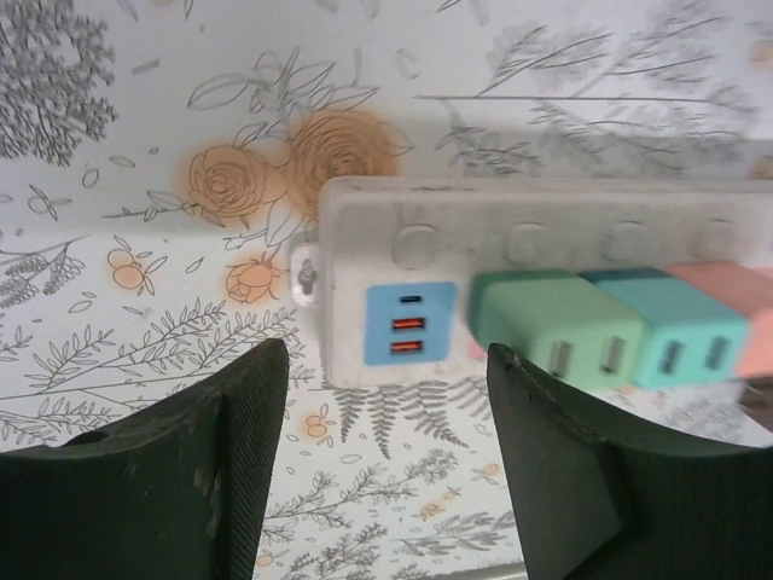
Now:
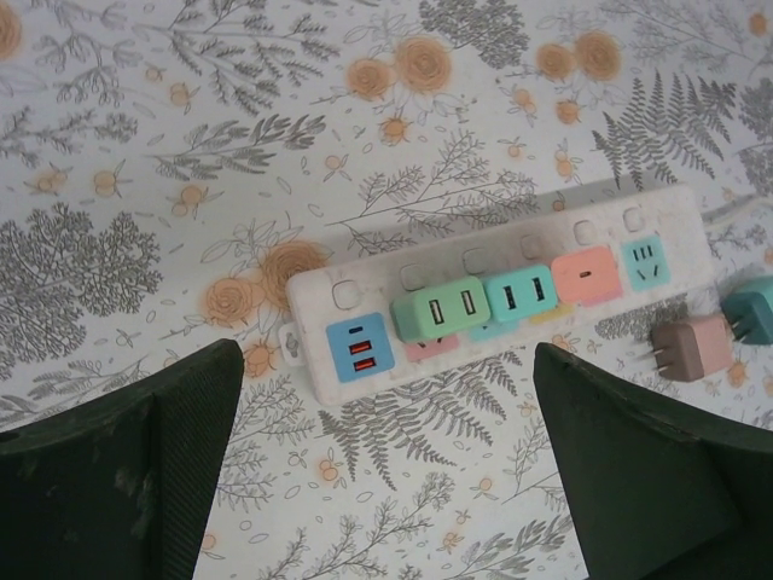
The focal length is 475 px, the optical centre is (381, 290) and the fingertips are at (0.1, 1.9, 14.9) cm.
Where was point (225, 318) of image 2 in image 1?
[214, 209]
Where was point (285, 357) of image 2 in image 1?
[294, 292]
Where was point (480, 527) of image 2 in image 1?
[466, 504]
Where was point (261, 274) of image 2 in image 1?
[287, 154]
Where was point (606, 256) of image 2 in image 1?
out of view
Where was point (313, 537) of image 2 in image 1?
[278, 485]
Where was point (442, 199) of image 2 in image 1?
[611, 106]
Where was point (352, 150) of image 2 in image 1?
out of view
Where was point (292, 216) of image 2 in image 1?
[365, 64]
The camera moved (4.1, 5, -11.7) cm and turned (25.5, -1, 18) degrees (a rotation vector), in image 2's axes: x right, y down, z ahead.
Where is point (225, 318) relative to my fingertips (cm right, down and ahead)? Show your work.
Match in image 1: (214, 209)
Lens distortion: small
Corrected for the turn = (214, 209) rotated by (-25.5, 1, -18) degrees = (232, 479)
Shift in y = 479 - 318 = 161 px
Pixels from centre = 479 - 290 = 189 px
Depth = (focal length * move down - pixels from centre * move ahead) / shift = (475 * 5 - 189 * (-11.7)) / 161 = (2375 - (-2211.3)) / 161 = 4586.3 / 161 = 28.5 cm
Right of the camera = (x - centre x) * depth / focal length = (225 - 381) * 28.5 / 475 = -9.4 cm
Down from the camera = (y - centre y) * depth / focal length = (318 - 290) * 28.5 / 475 = 1.7 cm
From the fingertips = (right, down, depth) - fingertips = (-9.4, 1.7, 28.5) - (0.1, 1.9, 14.9) = (-9.5, -0.2, 13.6) cm
Is that point where the fingertips would close? no
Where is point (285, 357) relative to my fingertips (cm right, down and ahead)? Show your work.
Match in image 1: (294, 292)
Lens distortion: small
Corrected for the turn = (294, 292) rotated by (-25.5, 1, -18) degrees = (334, 545)
Shift in y = 545 - 357 = 188 px
Pixels from centre = 545 - 290 = 255 px
Depth = (focal length * move down - pixels from centre * move ahead) / shift = (475 * 5 - 255 * (-11.7)) / 188 = (2375 - (-2983.5)) / 188 = 5358.5 / 188 = 28.5 cm
Right of the camera = (x - centre x) * depth / focal length = (285 - 381) * 28.5 / 475 = -5.8 cm
Down from the camera = (y - centre y) * depth / focal length = (357 - 290) * 28.5 / 475 = 4.0 cm
From the fingertips = (right, down, depth) - fingertips = (-5.8, 4.0, 28.5) - (0.1, 1.9, 14.9) = (-5.9, 2.1, 13.6) cm
Is that point where the fingertips would close? no
